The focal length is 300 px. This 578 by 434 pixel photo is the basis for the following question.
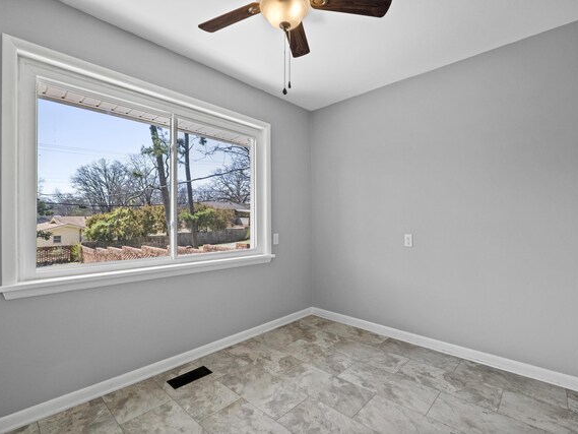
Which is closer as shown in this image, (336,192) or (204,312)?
(204,312)

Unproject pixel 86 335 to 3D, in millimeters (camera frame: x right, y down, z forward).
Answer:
(-1309, 771, 1960)

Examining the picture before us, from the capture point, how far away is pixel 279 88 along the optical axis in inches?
120

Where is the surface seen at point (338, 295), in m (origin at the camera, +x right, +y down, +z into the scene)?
(0.57, 0.89, 3.36)

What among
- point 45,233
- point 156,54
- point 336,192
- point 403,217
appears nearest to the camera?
point 45,233

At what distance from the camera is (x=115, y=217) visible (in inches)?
86.3

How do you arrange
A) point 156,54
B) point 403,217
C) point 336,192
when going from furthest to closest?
point 336,192
point 403,217
point 156,54

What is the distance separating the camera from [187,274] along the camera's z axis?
2.48m

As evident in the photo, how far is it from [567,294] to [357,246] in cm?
169

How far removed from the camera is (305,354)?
101 inches

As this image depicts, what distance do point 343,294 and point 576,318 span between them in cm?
190

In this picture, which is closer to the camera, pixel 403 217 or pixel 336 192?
pixel 403 217

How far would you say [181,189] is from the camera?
254cm

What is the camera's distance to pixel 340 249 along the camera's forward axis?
3.34 metres

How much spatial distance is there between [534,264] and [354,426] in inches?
67.0

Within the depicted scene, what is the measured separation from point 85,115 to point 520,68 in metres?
3.15

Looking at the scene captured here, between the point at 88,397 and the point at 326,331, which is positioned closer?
the point at 88,397

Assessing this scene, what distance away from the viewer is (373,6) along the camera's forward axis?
1466mm

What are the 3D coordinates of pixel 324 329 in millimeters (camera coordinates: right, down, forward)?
(373, 1179, 3103)

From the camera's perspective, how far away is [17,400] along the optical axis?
173cm

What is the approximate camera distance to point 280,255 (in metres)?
3.26

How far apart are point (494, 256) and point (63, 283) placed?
119 inches

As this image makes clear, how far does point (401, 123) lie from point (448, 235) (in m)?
1.13
